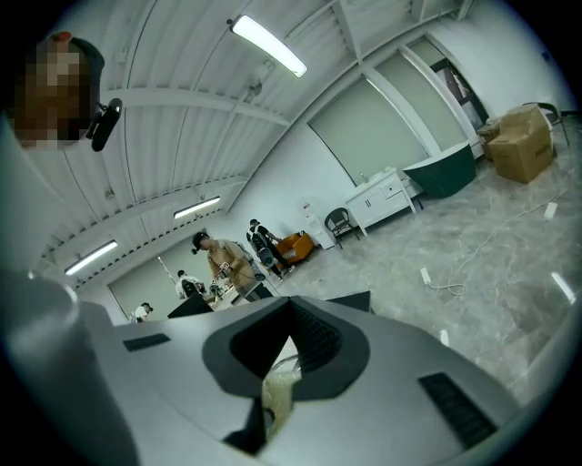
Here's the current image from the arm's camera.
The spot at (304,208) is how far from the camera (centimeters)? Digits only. 311.4
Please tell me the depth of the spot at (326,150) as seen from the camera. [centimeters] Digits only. 269.8
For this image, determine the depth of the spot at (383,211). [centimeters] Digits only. 210.6
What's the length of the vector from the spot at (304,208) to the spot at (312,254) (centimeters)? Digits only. 119.5
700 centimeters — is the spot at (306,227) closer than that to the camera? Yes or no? Yes
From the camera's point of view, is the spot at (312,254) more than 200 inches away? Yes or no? No
